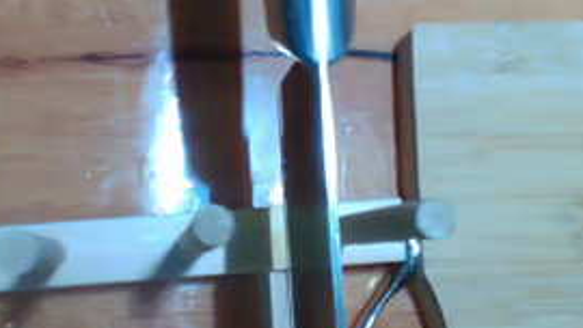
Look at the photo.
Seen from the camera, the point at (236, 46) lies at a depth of 12.4 inches.
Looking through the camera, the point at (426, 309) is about 12.1 inches away.
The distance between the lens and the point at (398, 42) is 12.7 inches.
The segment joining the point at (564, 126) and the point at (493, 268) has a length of 1.9 inches.
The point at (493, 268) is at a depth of 11.9 inches.
